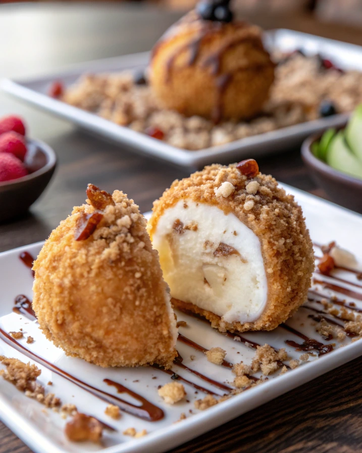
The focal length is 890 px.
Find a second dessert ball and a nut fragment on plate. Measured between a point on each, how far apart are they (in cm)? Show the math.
Second dessert ball: pixel (212, 69), depth: about 57.4 cm
Nut fragment on plate: pixel (84, 428), depth: about 29.8 cm
Offset across the image: about 17.7 cm
Depth offset = 57.4 - 29.8 = 27.6 cm
Straight-line distance = sqrt(offset across the image^2 + depth offset^2) = sqrt(17.7^2 + 27.6^2) = 32.8 cm
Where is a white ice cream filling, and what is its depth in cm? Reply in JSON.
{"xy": [212, 260], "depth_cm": 36.7}
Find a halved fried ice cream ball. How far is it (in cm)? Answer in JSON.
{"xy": [104, 286], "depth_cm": 33.1}
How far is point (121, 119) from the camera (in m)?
0.585
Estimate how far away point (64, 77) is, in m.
0.707
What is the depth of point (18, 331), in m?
0.355
